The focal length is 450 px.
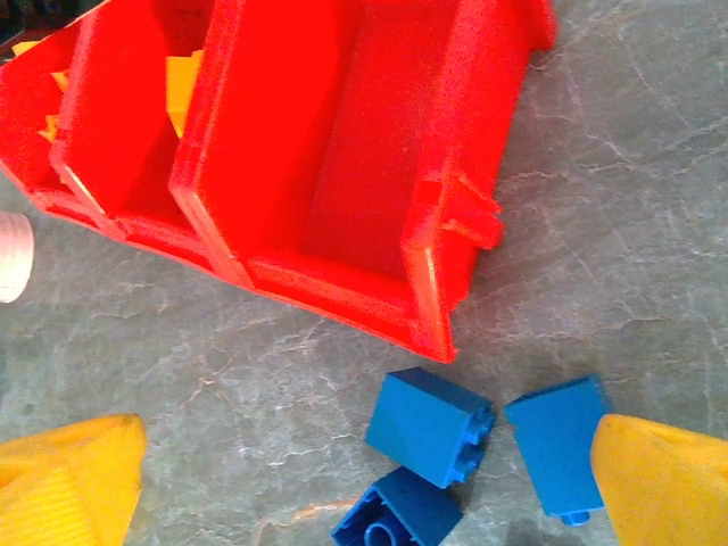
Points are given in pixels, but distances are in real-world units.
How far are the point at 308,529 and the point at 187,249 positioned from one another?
0.554 ft

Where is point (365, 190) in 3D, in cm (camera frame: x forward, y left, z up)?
(23.6, 0.2, 4.2)

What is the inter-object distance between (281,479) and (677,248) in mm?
223

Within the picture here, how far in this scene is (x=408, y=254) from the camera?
13.7cm

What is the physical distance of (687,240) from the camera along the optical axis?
0.538 ft

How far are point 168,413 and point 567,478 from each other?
0.26 m

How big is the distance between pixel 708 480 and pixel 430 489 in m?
0.14

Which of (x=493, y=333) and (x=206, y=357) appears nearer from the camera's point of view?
(x=493, y=333)

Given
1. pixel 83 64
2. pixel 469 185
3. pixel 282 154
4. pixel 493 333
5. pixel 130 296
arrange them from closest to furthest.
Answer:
pixel 469 185, pixel 493 333, pixel 282 154, pixel 83 64, pixel 130 296

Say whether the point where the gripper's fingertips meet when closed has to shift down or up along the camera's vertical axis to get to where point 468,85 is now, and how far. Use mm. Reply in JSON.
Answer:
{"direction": "up", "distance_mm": 90}

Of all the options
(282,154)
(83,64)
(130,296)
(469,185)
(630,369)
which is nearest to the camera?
(469,185)

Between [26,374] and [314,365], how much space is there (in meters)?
0.34

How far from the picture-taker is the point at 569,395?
15.1 centimetres

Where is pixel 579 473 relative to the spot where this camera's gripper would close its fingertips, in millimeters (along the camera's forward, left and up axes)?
(53, -70, -33)

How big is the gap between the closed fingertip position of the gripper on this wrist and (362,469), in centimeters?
14.5

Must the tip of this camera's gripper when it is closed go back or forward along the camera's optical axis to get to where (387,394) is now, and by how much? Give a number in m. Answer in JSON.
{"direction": "forward", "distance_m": 0.092}

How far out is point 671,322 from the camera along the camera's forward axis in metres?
0.16

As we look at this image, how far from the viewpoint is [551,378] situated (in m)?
0.18

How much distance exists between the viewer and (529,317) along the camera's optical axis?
190 mm

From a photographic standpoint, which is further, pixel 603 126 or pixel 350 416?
pixel 350 416

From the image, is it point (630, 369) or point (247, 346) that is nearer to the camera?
point (630, 369)

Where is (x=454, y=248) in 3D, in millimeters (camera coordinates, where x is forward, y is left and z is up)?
(169, -33, 8)

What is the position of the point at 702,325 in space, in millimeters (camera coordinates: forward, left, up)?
(159, -121, -20)

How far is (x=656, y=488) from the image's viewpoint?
7.4 centimetres

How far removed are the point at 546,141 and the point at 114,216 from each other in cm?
25.4

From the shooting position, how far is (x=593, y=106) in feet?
0.61

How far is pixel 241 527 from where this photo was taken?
0.26 m
